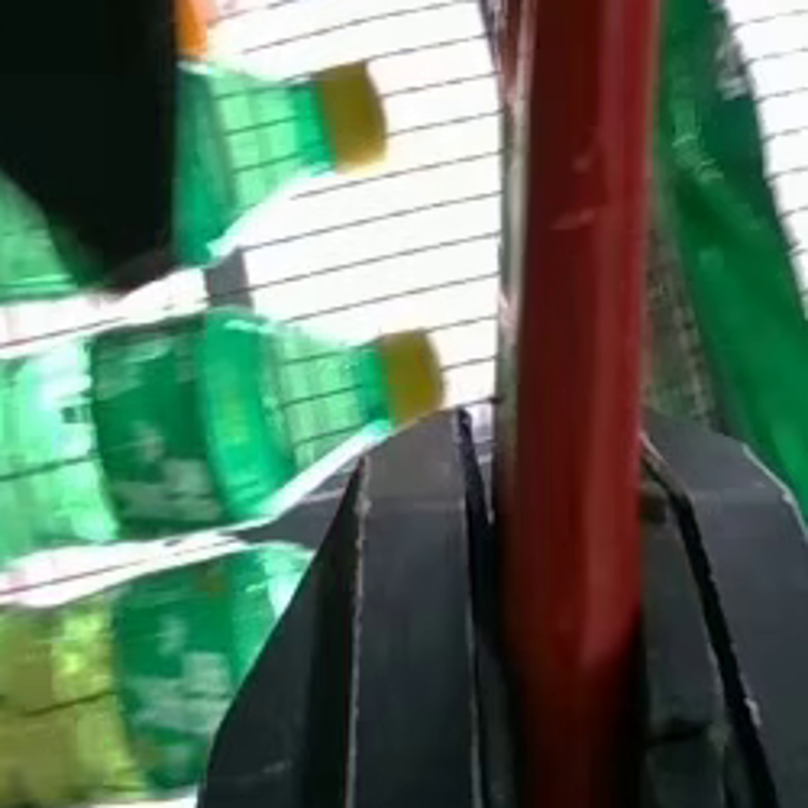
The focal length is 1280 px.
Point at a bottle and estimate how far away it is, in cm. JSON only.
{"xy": [43, 712], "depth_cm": 30.8}
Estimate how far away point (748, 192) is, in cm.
19.7
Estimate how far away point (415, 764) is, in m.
0.061
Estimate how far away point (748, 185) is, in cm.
19.8
